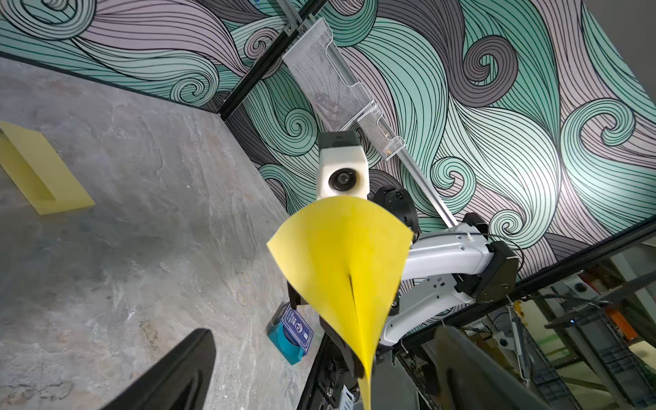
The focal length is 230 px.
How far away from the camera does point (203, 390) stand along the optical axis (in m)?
0.087

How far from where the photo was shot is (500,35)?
0.616 meters

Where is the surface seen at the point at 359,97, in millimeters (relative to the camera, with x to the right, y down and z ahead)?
(103, -300, 664)

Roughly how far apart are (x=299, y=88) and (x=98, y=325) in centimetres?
74.2

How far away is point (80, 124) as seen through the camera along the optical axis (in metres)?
0.389

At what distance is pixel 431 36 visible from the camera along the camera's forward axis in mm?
656

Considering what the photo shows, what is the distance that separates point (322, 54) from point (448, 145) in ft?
1.493

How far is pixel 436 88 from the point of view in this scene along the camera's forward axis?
678mm

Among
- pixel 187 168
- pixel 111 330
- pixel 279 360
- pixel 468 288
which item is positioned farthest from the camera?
pixel 187 168

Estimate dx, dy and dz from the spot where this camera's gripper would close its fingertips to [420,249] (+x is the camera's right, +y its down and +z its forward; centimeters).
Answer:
(14.6, 0.7, 25.3)

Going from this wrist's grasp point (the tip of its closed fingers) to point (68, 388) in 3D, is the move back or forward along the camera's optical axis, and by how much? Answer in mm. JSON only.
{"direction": "forward", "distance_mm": 132}

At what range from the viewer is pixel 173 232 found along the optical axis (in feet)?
1.357

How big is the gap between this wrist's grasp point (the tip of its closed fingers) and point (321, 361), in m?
0.497

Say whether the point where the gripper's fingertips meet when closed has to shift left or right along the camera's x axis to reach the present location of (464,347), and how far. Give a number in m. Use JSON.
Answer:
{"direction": "right", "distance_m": 0.048}

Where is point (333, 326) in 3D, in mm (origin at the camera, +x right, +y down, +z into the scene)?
(5, 51, 106)

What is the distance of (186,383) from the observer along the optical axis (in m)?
0.078

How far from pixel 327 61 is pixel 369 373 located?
29.13 inches

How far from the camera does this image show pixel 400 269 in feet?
0.331

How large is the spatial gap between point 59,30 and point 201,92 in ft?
1.092

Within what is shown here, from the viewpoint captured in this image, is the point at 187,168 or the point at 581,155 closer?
the point at 187,168

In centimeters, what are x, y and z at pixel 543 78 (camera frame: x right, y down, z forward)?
(58.4, -32.5, 61.0)

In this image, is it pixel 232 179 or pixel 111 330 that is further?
pixel 232 179

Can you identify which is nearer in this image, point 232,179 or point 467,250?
point 467,250

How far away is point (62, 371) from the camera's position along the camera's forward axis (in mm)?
230

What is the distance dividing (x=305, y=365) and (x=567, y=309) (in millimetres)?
721

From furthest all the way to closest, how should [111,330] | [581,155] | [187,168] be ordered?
1. [581,155]
2. [187,168]
3. [111,330]

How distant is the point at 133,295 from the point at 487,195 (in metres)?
0.863
